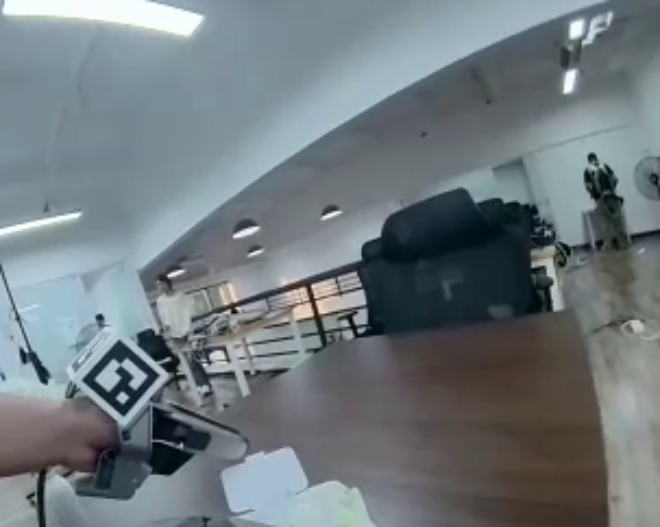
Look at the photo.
deeper object, the point at 33,467 vs the point at 245,146: The point at 245,146.
viewer distance to the point at 223,164: 3.73 metres.
estimated depth of the point at 170,212: 4.36 metres.
Euclidean the point at 245,146–the point at 321,125: 0.93 metres.
the point at 75,112 camera distance: 3.00 metres.
the point at 120,216 camera range: 4.88 metres.
the point at 321,125 range from camera: 3.08 metres.
